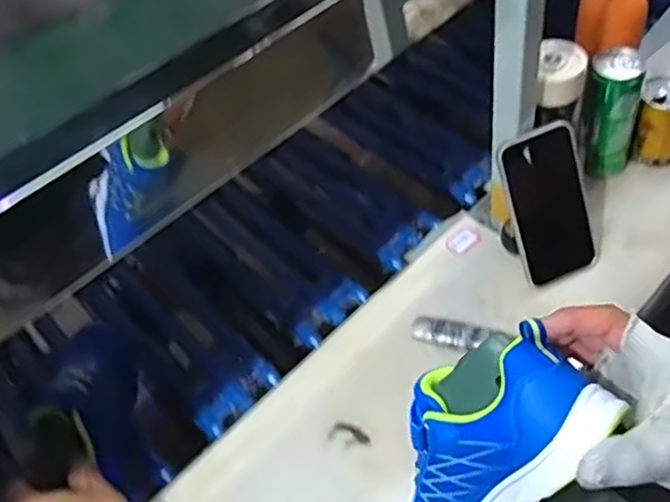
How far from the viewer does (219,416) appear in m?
0.70

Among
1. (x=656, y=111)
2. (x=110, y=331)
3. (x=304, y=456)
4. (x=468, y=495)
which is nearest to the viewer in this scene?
(x=468, y=495)

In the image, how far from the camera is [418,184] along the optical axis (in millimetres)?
868

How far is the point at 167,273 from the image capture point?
2.739ft

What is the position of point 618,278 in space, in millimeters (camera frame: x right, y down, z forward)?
(294, 29, 621)

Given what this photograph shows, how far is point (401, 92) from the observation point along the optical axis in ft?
2.71

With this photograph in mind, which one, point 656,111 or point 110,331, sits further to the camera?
point 110,331

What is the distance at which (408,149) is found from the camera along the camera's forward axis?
864 millimetres

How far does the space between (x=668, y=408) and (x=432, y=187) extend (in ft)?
1.79

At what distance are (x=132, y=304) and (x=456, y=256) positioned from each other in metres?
0.41

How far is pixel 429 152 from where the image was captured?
2.791 feet

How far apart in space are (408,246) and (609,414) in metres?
0.44

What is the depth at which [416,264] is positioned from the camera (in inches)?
27.13

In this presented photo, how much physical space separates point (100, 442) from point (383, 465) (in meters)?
0.28

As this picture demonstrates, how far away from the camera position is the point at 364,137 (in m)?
0.87

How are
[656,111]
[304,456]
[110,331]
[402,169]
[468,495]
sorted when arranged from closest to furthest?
1. [468,495]
2. [304,456]
3. [656,111]
4. [110,331]
5. [402,169]

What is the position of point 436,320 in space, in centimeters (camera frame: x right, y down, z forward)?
(10.3, 6.9, 62.1)

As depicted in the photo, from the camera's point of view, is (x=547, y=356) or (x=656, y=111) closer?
(x=547, y=356)

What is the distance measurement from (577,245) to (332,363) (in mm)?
278

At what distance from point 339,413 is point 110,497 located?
0.20 m

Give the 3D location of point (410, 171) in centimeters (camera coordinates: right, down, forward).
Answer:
(10.7, -11.2, 86.7)

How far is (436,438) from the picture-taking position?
42.5 cm

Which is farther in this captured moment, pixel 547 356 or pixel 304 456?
pixel 304 456
